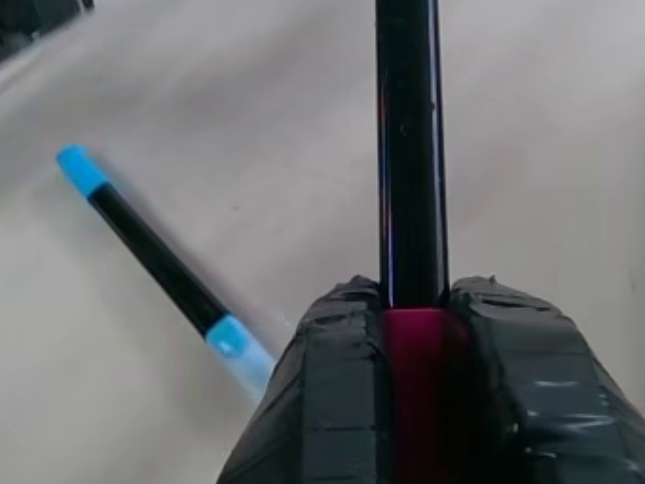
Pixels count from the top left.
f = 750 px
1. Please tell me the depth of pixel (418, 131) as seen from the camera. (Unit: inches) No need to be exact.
Roughly 4 inches from the viewpoint.
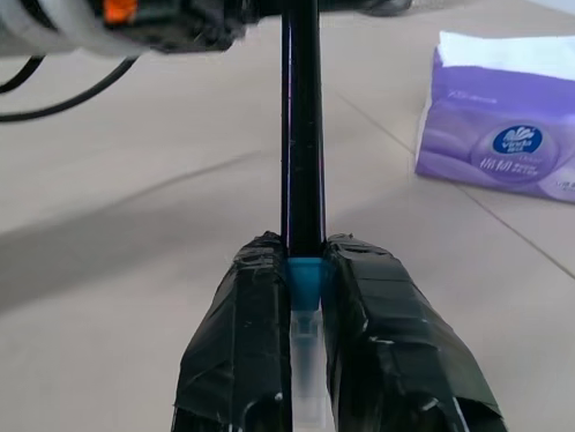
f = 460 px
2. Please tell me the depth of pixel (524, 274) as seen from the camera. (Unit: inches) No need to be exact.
Roughly 10 inches from the viewpoint.
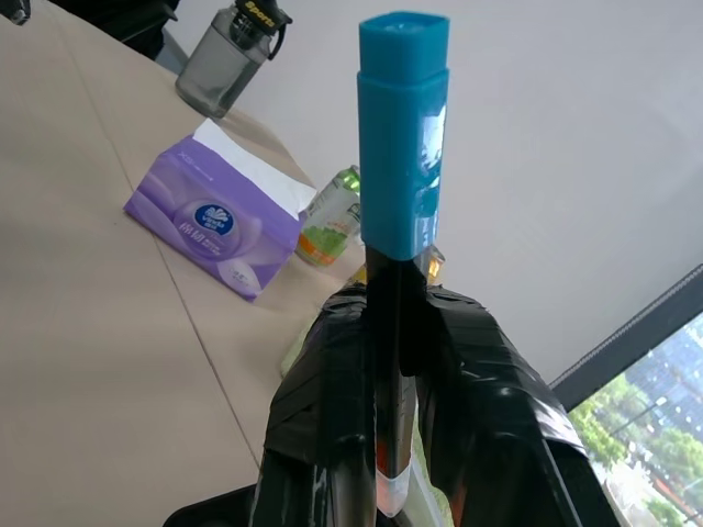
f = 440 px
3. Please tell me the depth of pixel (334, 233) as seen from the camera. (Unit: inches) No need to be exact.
Roughly 18 inches from the viewpoint.
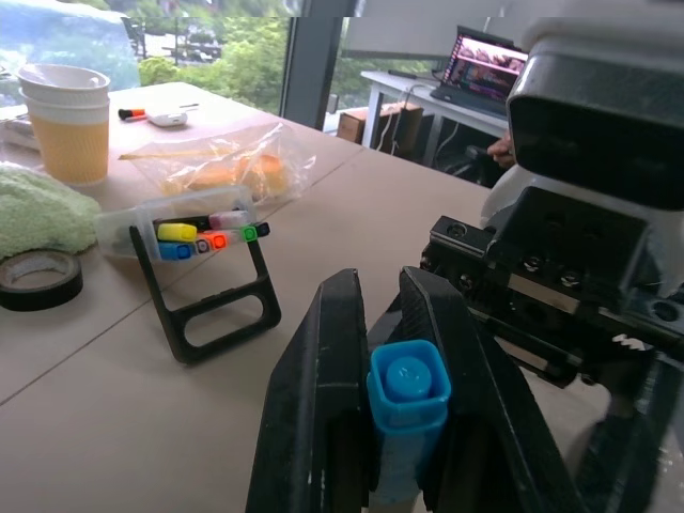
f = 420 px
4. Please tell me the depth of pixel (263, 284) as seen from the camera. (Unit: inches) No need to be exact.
Roughly 12 inches from the viewpoint.
